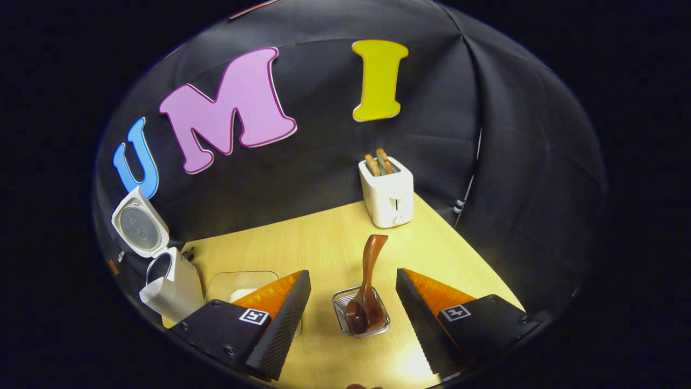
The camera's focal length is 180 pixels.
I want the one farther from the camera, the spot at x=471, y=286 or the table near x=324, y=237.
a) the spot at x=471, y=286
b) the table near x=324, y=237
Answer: b
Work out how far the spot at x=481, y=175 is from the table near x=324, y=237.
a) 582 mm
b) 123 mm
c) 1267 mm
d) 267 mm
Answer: a
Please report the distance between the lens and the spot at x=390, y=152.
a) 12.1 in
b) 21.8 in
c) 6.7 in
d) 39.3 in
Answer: b
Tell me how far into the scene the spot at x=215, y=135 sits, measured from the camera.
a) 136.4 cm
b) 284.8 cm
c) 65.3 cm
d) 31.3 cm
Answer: d
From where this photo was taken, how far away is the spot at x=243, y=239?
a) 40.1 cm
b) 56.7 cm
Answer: b
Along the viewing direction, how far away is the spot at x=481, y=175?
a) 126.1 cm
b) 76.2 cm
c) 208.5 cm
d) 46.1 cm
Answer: d
